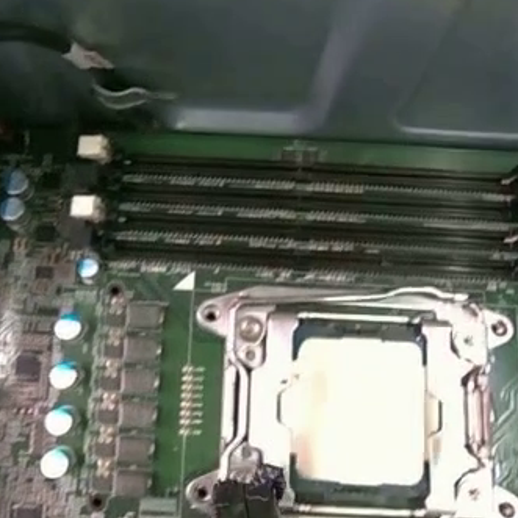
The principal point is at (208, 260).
Q1. Suppose the camera sits at the origin with axes x right, y down, z forward. Where, in inches, is the pale silvery square cpu?
A1. 1.9, 1.9, 7.5

